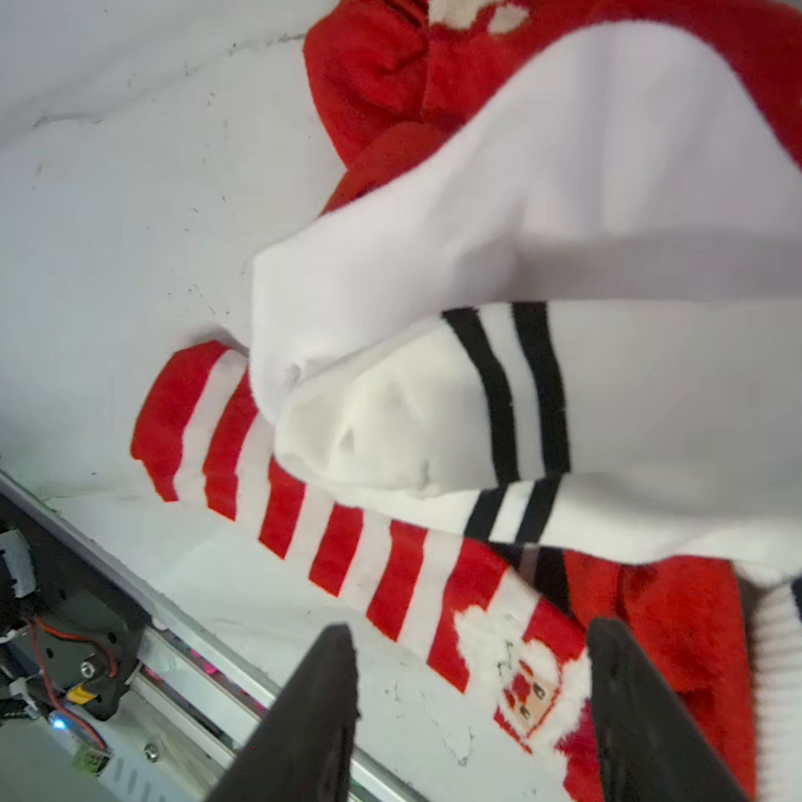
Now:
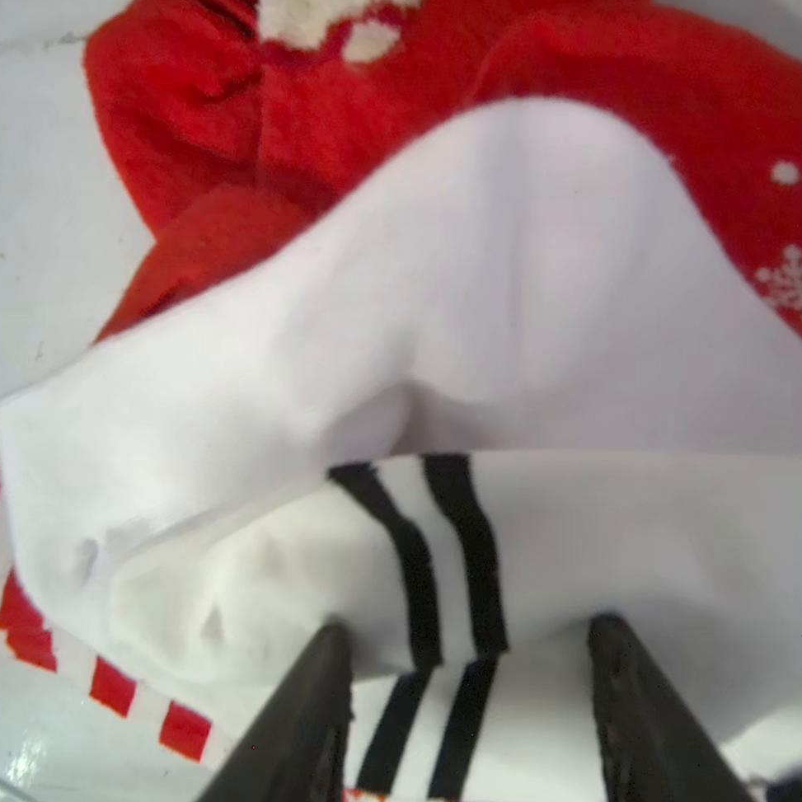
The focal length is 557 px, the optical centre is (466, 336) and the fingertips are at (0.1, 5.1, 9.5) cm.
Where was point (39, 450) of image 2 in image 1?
[277, 290]
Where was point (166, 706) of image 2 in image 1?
[318, 543]
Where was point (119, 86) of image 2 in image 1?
[328, 62]
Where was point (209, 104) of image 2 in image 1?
[387, 75]
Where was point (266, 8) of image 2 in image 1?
[435, 1]
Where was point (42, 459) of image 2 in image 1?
[278, 297]
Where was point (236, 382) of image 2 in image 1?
[403, 243]
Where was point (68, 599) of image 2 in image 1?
[283, 405]
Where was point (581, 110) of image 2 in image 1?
[660, 27]
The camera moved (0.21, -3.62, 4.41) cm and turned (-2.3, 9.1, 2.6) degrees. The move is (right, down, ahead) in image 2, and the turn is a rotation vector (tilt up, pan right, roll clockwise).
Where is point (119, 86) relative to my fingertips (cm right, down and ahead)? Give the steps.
In image 1: (328, 62)
Lens distortion: small
With the camera's turn undone = (328, 62) rotated by (2.3, -9.1, -2.6) degrees = (211, 26)
Disparity in x = 211 − 119 = 92 px
Pixels from centre = 211 − 466 = -255 px
Depth = (focal length × move right − pixels from centre × move ahead) ÷ disparity = (557 × 0.21 − (-255) × 4.41) ÷ 92 = (116.97 − (-1124.55)) ÷ 92 = 1241.52 ÷ 92 = 13.5 cm
Right of the camera ≈ -8.4 cm
Down from the camera ≈ -5.7 cm
Offset = (right, down, depth) − fingertips = (-8.4, -5.7, 13.5) − (0.1, 5.1, 9.5) = (-8.5, -10.8, 4.0) cm
Is that point where the fingertips would close? no
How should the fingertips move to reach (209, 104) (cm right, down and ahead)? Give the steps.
In image 1: (387, 75)
Lens distortion: small
With the camera's turn undone = (387, 75) rotated by (2.3, -9.1, -2.6) degrees = (278, 43)
Disparity in x = 278 − 209 = 69 px
Pixels from centre = 278 − 466 = -188 px
Depth = (focal length × move right − pixels from centre × move ahead) ÷ disparity = (557 × 0.21 − (-188) × 4.41) ÷ 69 = (116.97 − (-829.08)) ÷ 69 = 946.05 ÷ 69 = 13.7 cm
Right of the camera ≈ -6.3 cm
Down from the camera ≈ -5.3 cm
Offset = (right, down, depth) − fingertips = (-6.3, -5.3, 13.7) − (0.1, 5.1, 9.5) = (-6.4, -10.4, 4.2) cm
Is that point where the fingertips would close? no
